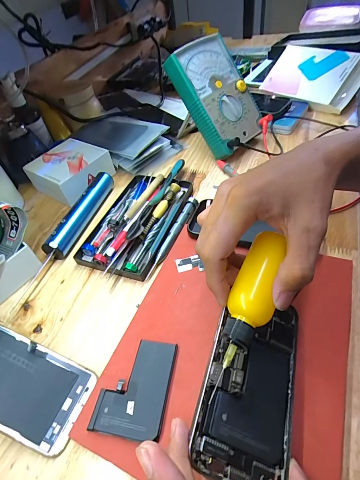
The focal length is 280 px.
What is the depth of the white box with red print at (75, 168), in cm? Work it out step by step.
Edges: (41, 192), (106, 149)
Real size ≈ 12.9 cm
Size in pixels = √((106 − 41)² + (192 − 149)²) = 78 px
Distance from the camera = focal length × real size / size in pixels = 280 × 12.9 / 78 = 46.3 cm
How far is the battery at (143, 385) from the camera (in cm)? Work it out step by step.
Edges: (145, 339), (122, 438)
Real size ≈ 8.6 cm
Size in pixels = √((145 − 122)² + (438 − 339)²) = 102 px
Distance from the camera = focal length × real size / size in pixels = 280 × 8.6 / 102 = 23.6 cm
